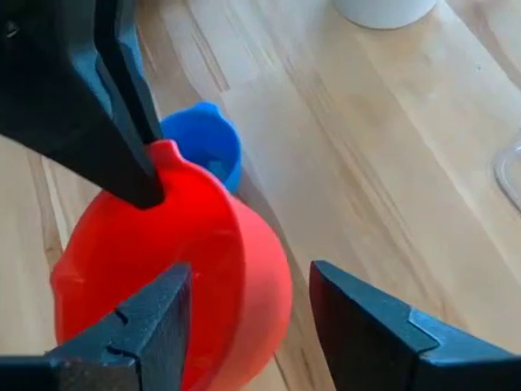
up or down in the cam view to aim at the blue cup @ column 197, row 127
Up
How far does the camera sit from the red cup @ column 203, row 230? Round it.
Approx. 13cm
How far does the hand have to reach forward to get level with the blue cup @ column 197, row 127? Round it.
Approx. 21cm
